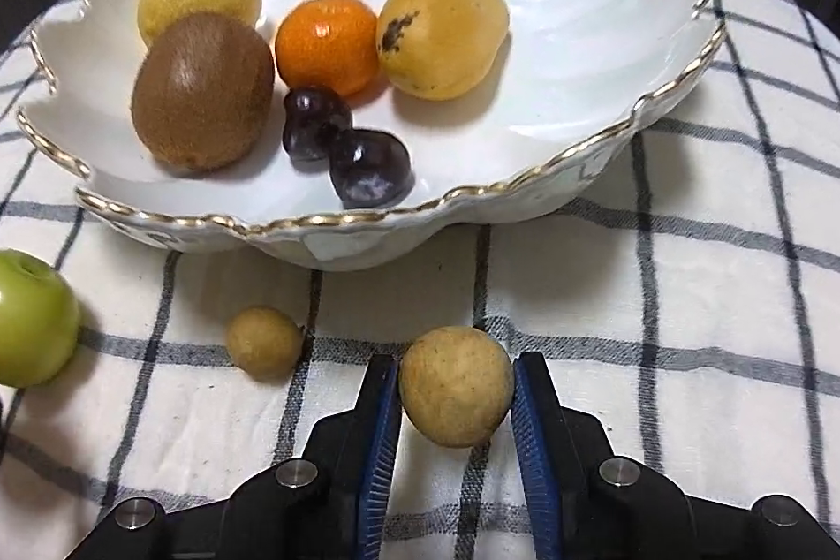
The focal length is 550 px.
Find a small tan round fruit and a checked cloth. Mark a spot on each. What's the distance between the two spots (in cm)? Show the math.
Small tan round fruit: at (456, 385), depth ≈ 10.8 cm
Checked cloth: at (756, 326), depth ≈ 16.5 cm
Difference across the image ≈ 10.3 cm
Depth difference = 16.5 - 10.8 = 5.7 cm
Distance = √(difference across the image² + depth difference²) = √(10.3² + 5.7²) = 11.8 cm
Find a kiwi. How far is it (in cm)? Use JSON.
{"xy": [204, 105], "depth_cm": 17.5}
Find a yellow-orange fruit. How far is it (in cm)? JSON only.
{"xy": [444, 34], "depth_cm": 18.6}
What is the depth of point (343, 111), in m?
0.194
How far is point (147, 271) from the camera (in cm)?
18.7
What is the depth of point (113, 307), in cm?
17.7
